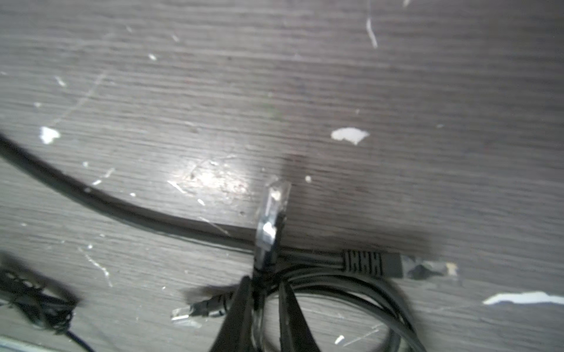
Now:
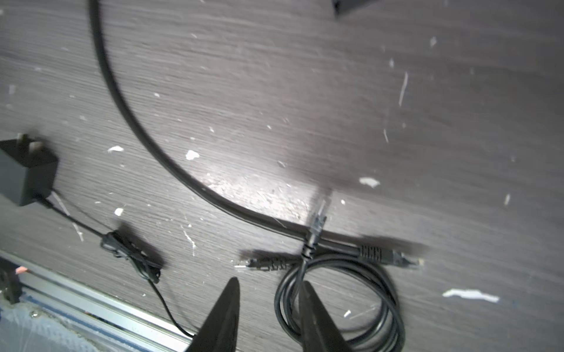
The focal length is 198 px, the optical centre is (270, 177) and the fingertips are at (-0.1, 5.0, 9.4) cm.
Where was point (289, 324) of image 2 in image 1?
out of view
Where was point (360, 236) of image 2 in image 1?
[345, 231]
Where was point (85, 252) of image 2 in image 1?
out of view
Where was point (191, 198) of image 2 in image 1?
[75, 206]
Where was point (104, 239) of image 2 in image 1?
out of view
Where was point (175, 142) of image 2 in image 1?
[15, 116]
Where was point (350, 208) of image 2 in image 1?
[322, 188]
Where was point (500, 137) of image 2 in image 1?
out of view
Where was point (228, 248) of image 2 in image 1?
[153, 272]
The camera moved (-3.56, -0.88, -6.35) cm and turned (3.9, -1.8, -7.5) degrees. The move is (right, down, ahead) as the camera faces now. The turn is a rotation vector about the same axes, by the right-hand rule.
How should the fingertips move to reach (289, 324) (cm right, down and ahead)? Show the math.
In image 1: out of view, so can't triangulate
Estimated depth ≈ 17.9 cm
Right of the camera ≈ 1.8 cm
Down from the camera ≈ 12.5 cm
From the fingertips = (right, down, depth) - fingertips = (1.8, 12.5, 17.9) - (-0.1, 5.0, 9.4) = (1.9, 7.5, 8.5) cm
Between the fingers? no
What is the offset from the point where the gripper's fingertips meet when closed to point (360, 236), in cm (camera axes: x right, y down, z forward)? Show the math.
In image 1: (345, 231)
Lens distortion: small, but non-square pixels can throw off triangulation
Estimated depth ≈ 15.1 cm
Right of the camera ≈ 6.9 cm
Down from the camera ≈ 4.2 cm
From the fingertips = (right, down, depth) - fingertips = (6.9, 4.2, 15.1) - (-0.1, 5.0, 9.4) = (7.0, -0.8, 5.7) cm
Between the fingers? no
